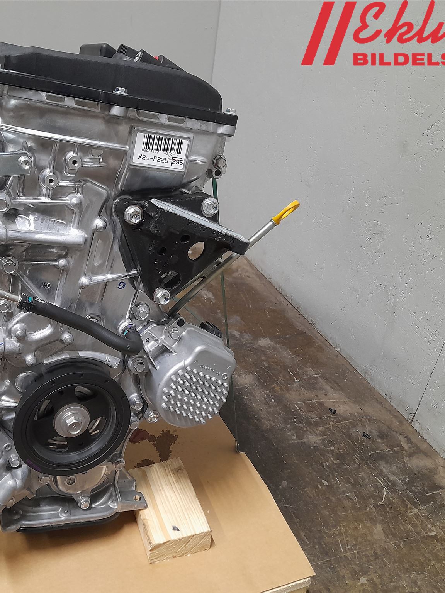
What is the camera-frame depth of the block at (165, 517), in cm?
86.4
